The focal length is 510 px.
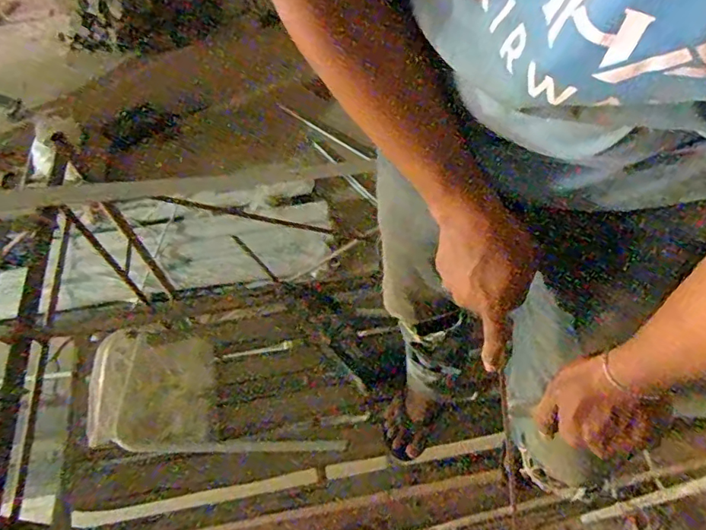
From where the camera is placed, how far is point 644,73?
21.0 centimetres

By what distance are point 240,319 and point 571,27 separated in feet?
3.439

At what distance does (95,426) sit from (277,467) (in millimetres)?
374

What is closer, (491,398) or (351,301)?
(491,398)

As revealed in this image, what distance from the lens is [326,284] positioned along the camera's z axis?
120.9 centimetres

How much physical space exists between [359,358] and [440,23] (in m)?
0.920

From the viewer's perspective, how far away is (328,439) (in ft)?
3.554

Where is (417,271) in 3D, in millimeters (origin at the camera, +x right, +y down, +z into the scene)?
(82, 9, 647)

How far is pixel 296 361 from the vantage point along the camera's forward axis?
115.0 cm

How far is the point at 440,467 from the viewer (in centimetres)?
104.1

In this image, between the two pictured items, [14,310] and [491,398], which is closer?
[491,398]

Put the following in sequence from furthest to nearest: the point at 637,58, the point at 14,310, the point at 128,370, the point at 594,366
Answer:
the point at 14,310, the point at 128,370, the point at 594,366, the point at 637,58

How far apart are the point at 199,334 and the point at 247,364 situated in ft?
0.415

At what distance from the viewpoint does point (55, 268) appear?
1.433m

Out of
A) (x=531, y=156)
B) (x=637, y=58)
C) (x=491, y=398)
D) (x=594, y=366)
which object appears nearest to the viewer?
(x=637, y=58)

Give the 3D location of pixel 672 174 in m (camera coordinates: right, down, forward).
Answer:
(0.242, -0.068, 0.381)

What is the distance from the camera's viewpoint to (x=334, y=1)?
0.327 meters

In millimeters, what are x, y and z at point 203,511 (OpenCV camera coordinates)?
(-299, 494, 1018)

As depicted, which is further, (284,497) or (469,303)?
(284,497)

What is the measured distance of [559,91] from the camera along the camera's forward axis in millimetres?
249

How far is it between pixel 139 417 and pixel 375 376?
503 millimetres

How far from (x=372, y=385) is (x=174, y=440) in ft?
1.407

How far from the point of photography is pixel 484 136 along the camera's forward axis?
37.7cm
